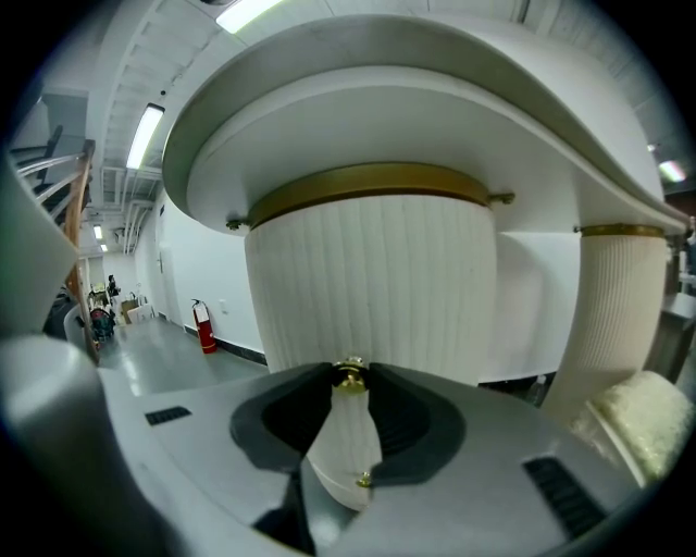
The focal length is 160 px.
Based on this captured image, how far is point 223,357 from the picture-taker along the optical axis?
105.6cm

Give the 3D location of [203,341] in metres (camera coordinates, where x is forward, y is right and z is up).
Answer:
(1.078, -1.241, -0.528)

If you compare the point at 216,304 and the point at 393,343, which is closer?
the point at 393,343

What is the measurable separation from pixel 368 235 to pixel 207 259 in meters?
1.50

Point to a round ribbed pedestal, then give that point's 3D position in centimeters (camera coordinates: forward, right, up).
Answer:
(370, 284), at (10.8, 1.3, -0.4)

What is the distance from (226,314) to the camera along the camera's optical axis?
1052mm

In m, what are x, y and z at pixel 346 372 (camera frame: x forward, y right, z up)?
(0.097, -0.002, -0.060)

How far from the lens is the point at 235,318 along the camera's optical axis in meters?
1.01

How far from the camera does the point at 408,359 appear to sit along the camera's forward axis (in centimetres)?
11.4

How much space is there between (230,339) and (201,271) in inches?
24.79

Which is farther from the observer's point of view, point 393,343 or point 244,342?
point 244,342

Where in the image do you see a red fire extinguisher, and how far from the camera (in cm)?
(203, 325), 107.5 cm

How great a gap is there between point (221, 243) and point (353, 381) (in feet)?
4.24

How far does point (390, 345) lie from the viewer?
0.369 ft

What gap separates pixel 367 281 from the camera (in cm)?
10.7

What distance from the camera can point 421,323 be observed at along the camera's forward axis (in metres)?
0.11

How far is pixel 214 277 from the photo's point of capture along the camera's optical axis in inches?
41.18

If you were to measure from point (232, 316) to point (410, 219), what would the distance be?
131.8 centimetres
